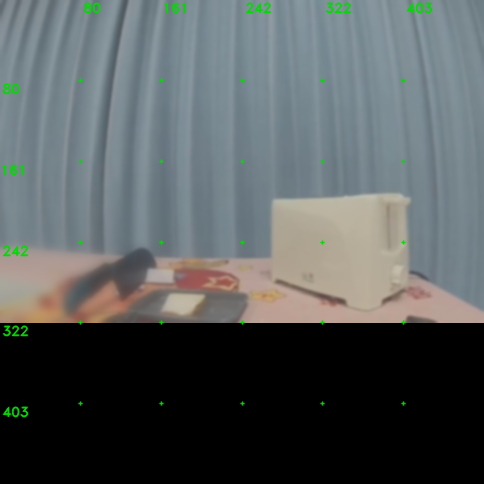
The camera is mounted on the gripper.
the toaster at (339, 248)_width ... 14.9 cm
